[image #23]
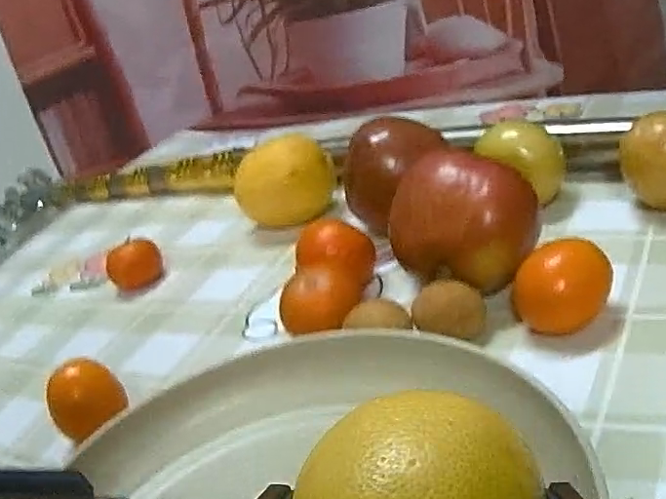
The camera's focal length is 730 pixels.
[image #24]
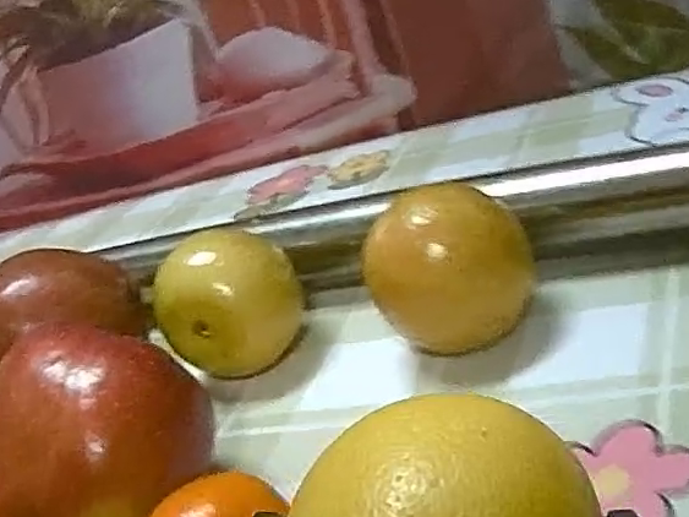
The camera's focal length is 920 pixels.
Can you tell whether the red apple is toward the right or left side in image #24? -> Left
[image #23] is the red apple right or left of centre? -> Right
